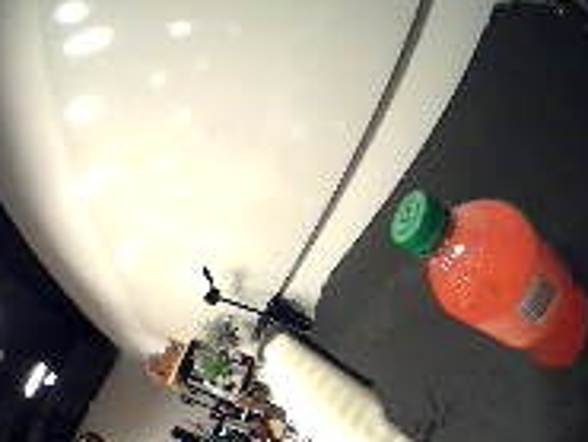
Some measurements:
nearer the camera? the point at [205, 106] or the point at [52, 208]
point at [205, 106]
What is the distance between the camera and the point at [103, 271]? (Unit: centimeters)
171
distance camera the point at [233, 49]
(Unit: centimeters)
61
